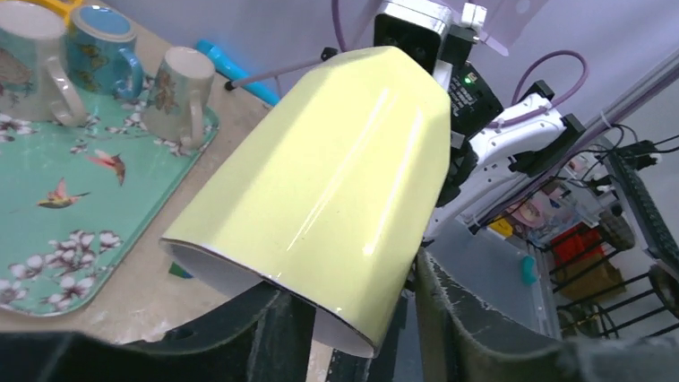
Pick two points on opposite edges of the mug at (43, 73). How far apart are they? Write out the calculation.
Physical size: about 15.2 cm
Edges: (43, 7), (43, 120)
Size in the image = 120 - 7 = 113 px
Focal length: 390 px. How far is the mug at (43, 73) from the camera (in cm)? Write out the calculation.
Depth = focal length * physical size / size in the image = 390 * 15.2 / 113 = 52.5 cm
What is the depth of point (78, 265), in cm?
47.9
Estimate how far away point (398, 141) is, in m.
0.132
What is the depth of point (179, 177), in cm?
63.3
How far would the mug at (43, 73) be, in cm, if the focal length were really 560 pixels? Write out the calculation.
Depth = focal length * physical size / size in the image = 560 * 15.2 / 113 = 75.3 cm
